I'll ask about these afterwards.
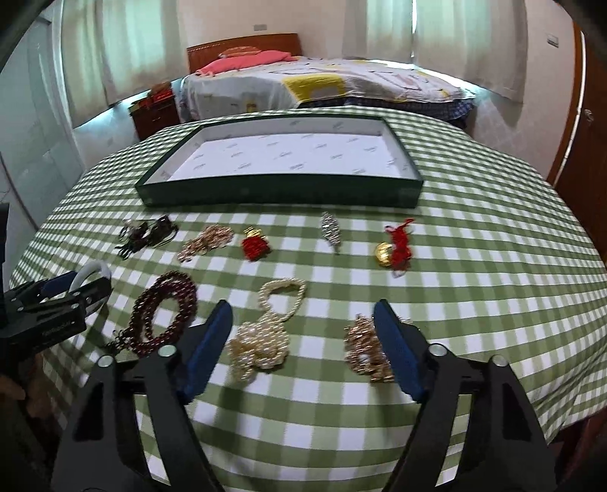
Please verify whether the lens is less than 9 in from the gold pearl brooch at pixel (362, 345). yes
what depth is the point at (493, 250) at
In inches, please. approx. 7.0 in
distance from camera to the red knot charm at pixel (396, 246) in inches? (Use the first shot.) approx. 7.0 in
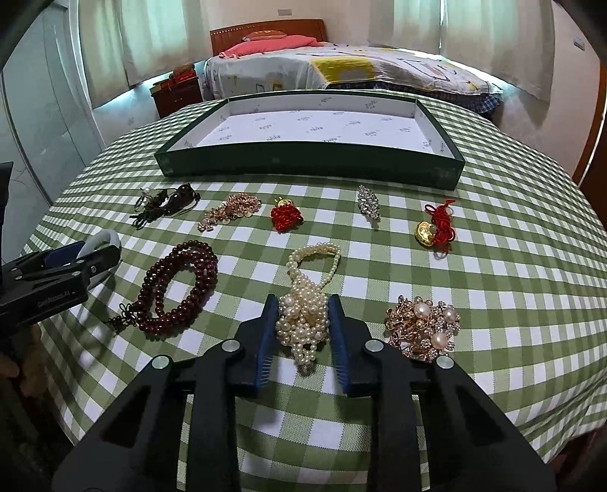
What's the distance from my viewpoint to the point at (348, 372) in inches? approx. 2.6 in
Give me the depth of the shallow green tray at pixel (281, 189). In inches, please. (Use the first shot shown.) approx. 8.7 in
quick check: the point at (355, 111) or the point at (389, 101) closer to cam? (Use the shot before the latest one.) the point at (355, 111)
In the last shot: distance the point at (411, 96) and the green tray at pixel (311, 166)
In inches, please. approx. 18.5 in
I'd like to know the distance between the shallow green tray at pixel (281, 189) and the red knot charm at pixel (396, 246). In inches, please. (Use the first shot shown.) approx. 4.7 in
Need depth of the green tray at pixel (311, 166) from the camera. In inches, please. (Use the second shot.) approx. 8.1 in
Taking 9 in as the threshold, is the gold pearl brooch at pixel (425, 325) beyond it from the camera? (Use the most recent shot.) no
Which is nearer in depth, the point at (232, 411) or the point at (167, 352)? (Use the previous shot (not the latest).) the point at (167, 352)
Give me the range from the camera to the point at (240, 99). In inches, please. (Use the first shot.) approx. 30.5 in
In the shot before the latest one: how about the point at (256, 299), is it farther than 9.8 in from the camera no
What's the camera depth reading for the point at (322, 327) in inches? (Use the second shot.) approx. 4.4 in
